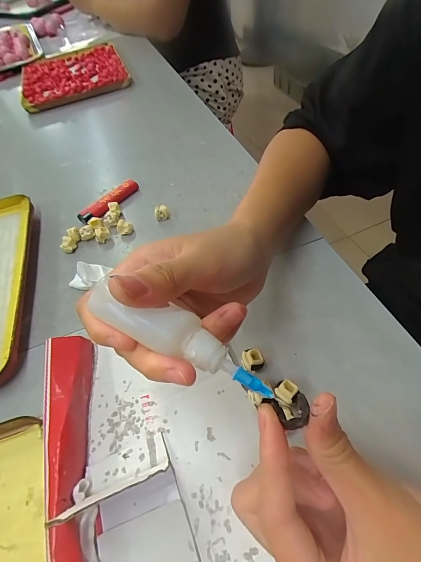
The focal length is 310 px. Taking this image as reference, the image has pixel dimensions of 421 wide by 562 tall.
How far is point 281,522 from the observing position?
0.398 feet

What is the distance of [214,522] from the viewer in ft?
0.595

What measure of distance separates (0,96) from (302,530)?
2.823 feet

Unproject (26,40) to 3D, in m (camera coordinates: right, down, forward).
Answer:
(-0.427, -0.558, 0.728)

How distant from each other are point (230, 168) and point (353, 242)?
1064 millimetres

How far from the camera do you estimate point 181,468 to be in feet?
0.652

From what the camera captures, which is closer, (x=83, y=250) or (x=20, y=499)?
(x=20, y=499)

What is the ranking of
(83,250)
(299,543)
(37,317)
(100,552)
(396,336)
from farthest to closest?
(83,250) → (37,317) → (396,336) → (100,552) → (299,543)

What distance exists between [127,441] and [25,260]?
202 mm

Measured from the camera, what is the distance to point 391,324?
24.4cm

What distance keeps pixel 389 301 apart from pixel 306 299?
15.5 cm

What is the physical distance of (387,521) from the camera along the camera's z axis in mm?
122

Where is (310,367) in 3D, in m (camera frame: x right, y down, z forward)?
(0.074, 0.064, 0.233)

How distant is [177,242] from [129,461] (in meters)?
0.144

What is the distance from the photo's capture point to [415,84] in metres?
0.232

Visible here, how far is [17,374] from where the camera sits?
25.4 centimetres

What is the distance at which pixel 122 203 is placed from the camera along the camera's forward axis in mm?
375

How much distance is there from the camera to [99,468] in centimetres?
20.1

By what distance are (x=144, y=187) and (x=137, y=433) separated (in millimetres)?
280

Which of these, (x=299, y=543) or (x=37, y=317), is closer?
(x=299, y=543)

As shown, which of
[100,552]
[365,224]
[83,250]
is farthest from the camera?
[365,224]

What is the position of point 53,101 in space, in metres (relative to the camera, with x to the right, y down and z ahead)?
(-0.273, -0.313, 0.545)

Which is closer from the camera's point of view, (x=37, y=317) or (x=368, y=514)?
(x=368, y=514)
